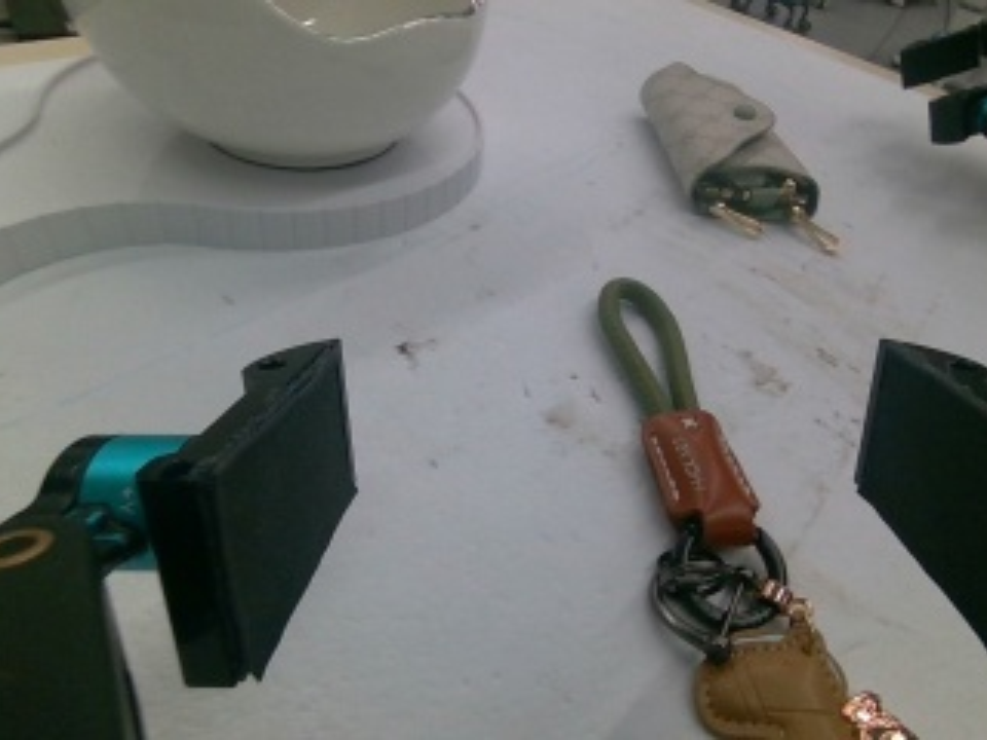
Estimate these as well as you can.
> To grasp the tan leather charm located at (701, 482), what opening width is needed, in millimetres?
roughly 22 millimetres
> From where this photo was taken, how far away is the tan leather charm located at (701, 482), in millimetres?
roughly 164 millimetres
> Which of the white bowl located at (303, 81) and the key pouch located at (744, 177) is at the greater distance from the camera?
the key pouch
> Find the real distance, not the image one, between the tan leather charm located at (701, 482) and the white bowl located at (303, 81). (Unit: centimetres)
roughly 16.2 centimetres
